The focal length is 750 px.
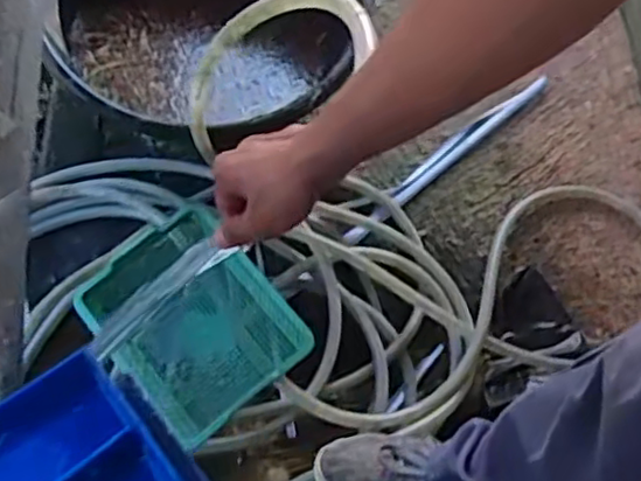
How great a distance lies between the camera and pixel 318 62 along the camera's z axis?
4.461ft

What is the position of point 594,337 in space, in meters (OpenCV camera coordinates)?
(0.475, 0.169, 1.287)

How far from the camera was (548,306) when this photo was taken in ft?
4.270

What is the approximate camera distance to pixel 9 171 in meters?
1.460

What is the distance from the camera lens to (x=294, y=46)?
1339 mm

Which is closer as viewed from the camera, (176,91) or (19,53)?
(176,91)

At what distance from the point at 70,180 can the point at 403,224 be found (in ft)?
1.901

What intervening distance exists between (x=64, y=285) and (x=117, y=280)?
0.261 ft

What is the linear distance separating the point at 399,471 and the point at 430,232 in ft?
1.706

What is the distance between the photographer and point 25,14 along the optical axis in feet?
5.405

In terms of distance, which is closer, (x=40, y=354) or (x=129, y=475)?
(x=129, y=475)

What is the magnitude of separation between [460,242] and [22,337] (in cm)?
75.0

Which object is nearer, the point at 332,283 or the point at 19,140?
the point at 332,283

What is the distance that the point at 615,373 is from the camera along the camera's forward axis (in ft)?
2.012

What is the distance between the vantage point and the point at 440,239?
52.67 inches

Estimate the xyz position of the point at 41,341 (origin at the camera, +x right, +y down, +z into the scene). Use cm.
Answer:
(-43.0, 15.6, 115.4)

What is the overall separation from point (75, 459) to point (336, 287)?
0.934m

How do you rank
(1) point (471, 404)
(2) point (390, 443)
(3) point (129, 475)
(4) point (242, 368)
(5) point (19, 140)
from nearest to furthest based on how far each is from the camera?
1. (3) point (129, 475)
2. (2) point (390, 443)
3. (4) point (242, 368)
4. (1) point (471, 404)
5. (5) point (19, 140)

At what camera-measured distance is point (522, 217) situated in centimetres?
136.2

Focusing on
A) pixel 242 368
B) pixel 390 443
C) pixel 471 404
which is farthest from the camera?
pixel 471 404

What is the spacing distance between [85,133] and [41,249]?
219 millimetres

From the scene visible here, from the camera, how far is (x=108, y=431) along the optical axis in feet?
1.020

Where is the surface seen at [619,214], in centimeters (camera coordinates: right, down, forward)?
(55.9, -4.9, 138.9)
